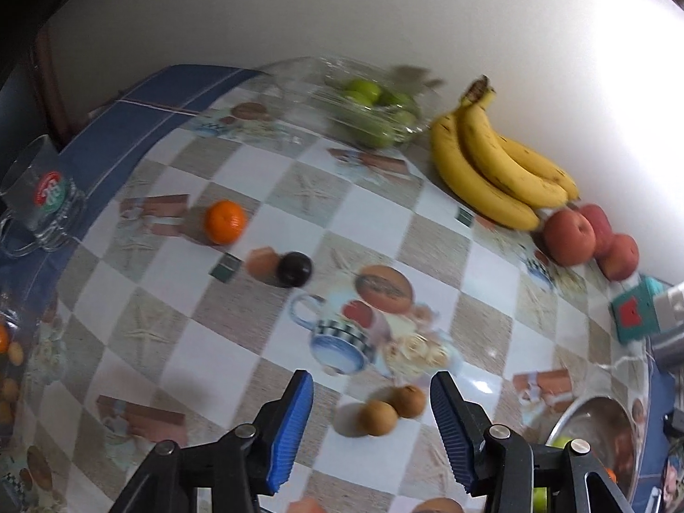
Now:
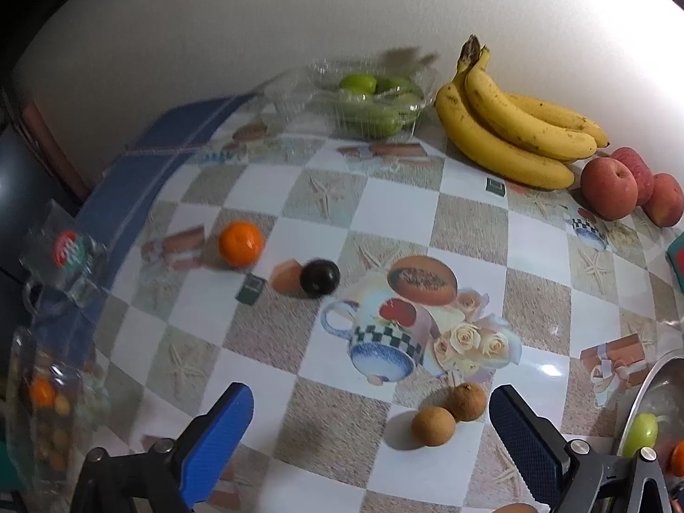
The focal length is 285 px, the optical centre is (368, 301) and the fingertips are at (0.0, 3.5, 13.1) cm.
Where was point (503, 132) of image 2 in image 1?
[484, 170]
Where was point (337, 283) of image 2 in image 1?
[309, 277]
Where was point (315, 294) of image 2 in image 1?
[287, 284]
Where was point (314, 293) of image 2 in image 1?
[286, 283]
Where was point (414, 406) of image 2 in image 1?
[362, 399]
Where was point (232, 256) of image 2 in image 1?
[215, 233]
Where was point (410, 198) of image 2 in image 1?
[386, 211]
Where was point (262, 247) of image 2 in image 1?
[242, 230]
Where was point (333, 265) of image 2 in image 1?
[309, 260]
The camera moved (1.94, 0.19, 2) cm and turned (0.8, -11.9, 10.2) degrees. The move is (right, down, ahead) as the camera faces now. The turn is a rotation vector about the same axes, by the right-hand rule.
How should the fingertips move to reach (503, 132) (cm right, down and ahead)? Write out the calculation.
Same point in image 1: (484, 170)
Lens distortion: too large to triangulate
Depth ≈ 22.1 cm
Right of the camera ≈ 13.2 cm
Down from the camera ≈ -16.5 cm
From the fingertips = (right, down, depth) − fingertips = (13.2, -16.5, 22.1) − (0.0, 3.5, 13.1) = (13.2, -20.0, 9.0) cm
Would closing now pinch that exact spot? no
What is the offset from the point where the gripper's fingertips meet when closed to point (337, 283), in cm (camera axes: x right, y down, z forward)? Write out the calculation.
Same point in image 1: (309, 277)
Lens distortion: small
Corrected for the turn = (309, 277) rotated by (-0.8, 11.9, -10.2) degrees = (366, 287)
Shift in x = 366 − 337 = 29 px
Pixels from centre = 366 − 368 = -2 px
Depth = (focal length × move right − pixels from centre × move ahead) / shift = (285 × 1.94 − (-2) × 2) / 29 = (552.9 − (-4)) / 29 = 556.9 / 29 = 19.2 cm
Right of the camera = (x − centre x) × depth / focal length = (337 − 368) × 19.2 / 285 = -2.1 cm
Down from the camera = (y − centre y) × depth / focal length = (283 − 301) × 19.2 / 285 = -1.2 cm
From the fingertips = (right, down, depth) − fingertips = (-2.1, -1.2, 19.2) − (0.0, 3.5, 13.1) = (-2.1, -4.7, 6.1) cm
Would closing now pinch that exact spot? no
